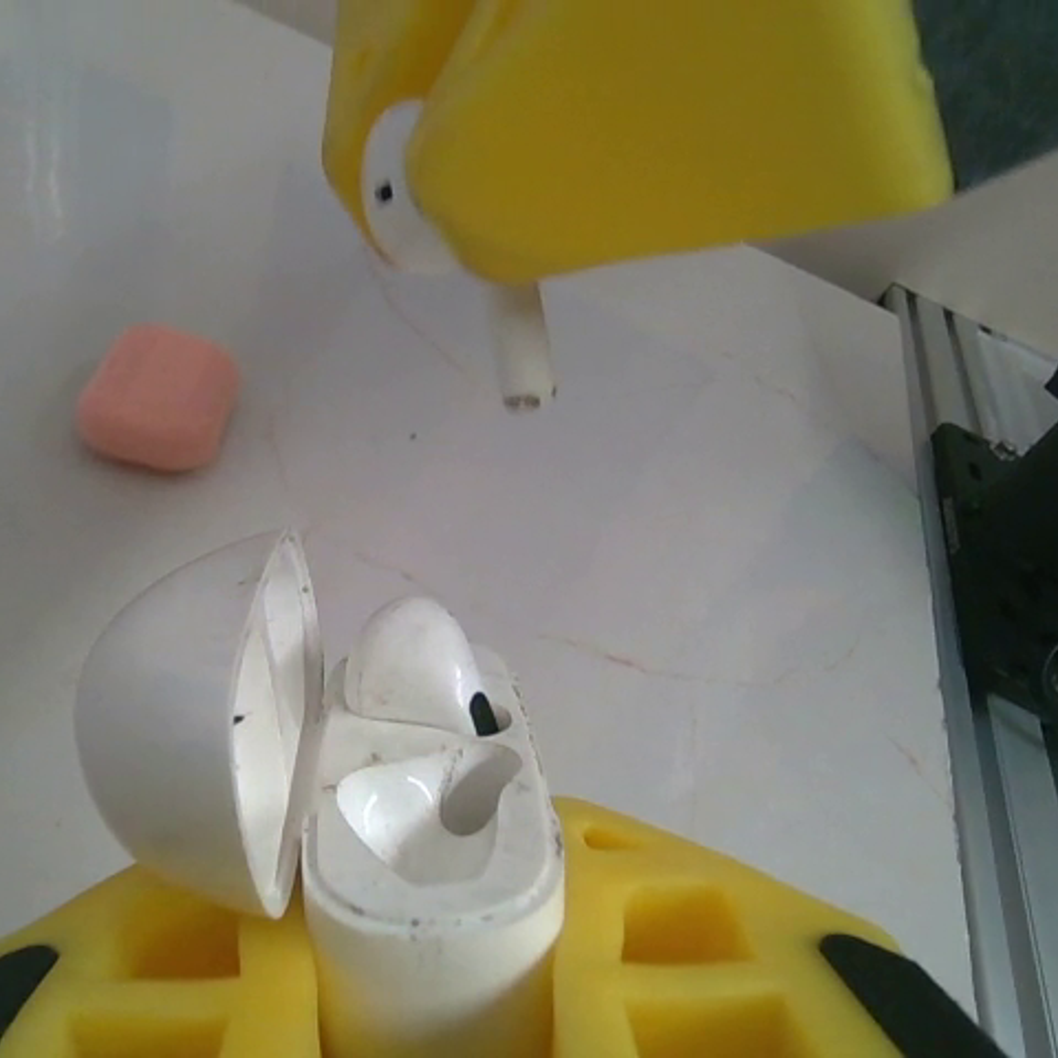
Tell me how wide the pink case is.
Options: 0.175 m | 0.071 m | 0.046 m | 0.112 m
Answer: 0.046 m
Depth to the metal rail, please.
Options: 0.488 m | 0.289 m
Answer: 0.289 m
